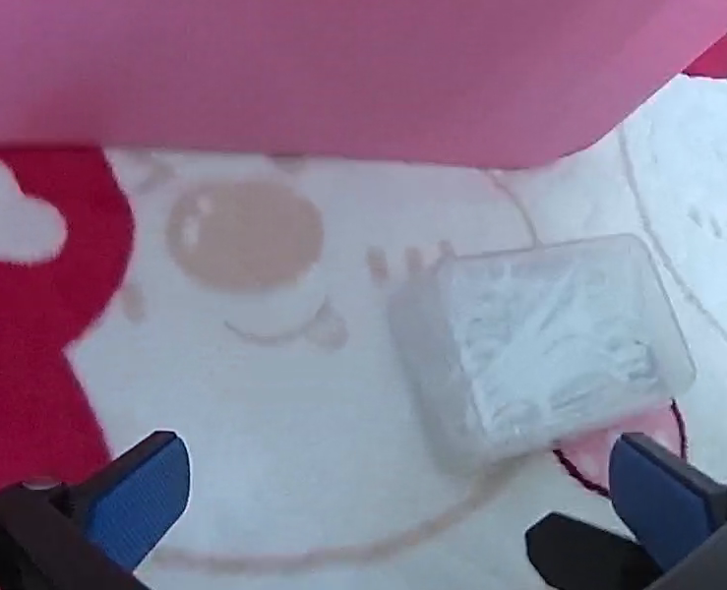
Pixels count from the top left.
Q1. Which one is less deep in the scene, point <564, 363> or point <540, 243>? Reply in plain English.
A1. Between point <564, 363> and point <540, 243>, the one that comes first in depth is point <564, 363>.

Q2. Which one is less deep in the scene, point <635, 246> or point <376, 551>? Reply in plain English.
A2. Between point <635, 246> and point <376, 551>, the one that comes first in depth is point <376, 551>.

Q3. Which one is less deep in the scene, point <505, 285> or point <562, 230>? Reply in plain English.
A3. Between point <505, 285> and point <562, 230>, the one that comes first in depth is point <505, 285>.

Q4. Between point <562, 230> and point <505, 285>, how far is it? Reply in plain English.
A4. The real-world distance between point <505, 285> and point <562, 230> is approximately 2.4 inches.

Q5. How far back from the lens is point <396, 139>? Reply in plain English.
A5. Point <396, 139> appears at a camera distance of 9.4 inches.

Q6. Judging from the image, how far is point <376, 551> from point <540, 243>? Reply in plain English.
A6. The estimated distance from point <540, 243> to point <376, 551> is 5.0 inches.

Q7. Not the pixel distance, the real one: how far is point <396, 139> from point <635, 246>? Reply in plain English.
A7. The straight-line distance between point <396, 139> and point <635, 246> is 3.5 inches.

